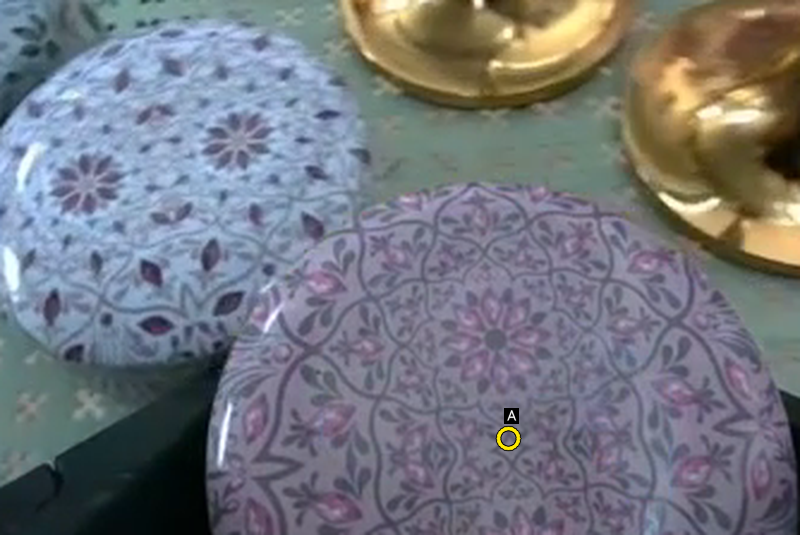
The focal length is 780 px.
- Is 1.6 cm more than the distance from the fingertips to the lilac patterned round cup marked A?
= No
